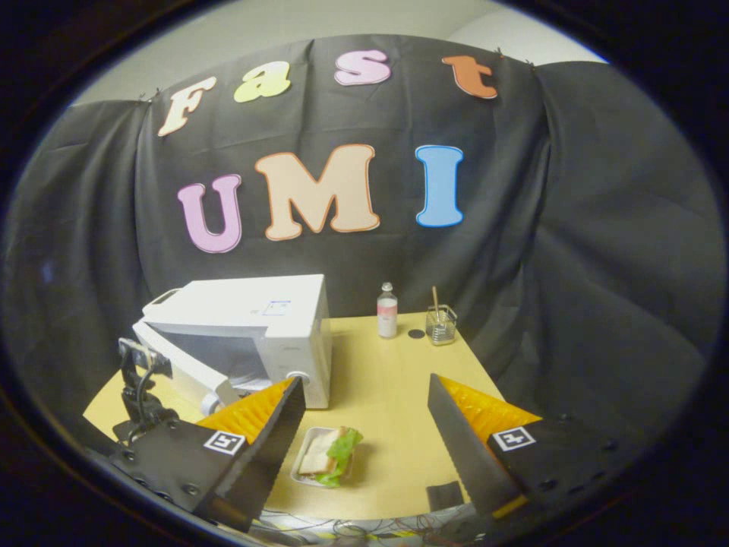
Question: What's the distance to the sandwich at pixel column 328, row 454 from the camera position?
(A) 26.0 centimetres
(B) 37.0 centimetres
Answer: (A)

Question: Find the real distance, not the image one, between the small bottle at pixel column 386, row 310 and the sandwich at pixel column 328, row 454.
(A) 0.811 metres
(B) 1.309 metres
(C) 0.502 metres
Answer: (C)

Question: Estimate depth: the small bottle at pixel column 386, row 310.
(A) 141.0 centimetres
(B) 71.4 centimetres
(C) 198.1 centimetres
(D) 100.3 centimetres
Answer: (B)

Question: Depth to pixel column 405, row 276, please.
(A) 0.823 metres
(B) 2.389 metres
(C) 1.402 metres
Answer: (A)

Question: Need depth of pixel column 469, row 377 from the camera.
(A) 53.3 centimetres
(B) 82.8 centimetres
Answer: (A)

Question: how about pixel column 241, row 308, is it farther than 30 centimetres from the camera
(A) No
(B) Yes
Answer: (B)

